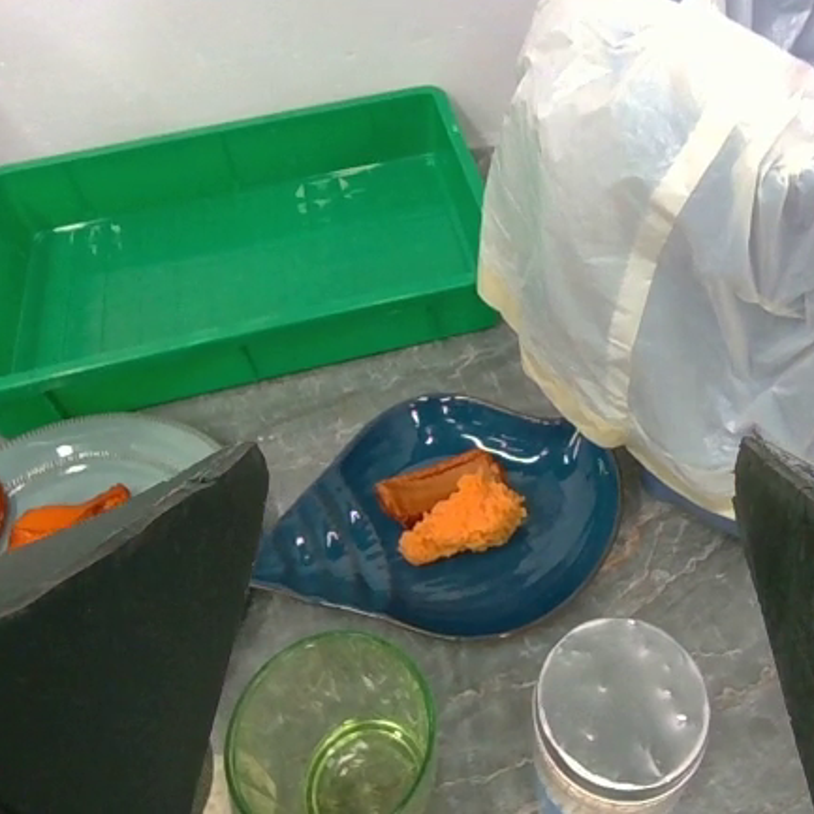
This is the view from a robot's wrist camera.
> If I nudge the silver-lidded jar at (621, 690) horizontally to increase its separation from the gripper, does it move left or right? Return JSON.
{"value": "right"}
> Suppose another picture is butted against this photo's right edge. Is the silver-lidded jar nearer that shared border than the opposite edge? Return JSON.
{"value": "yes"}
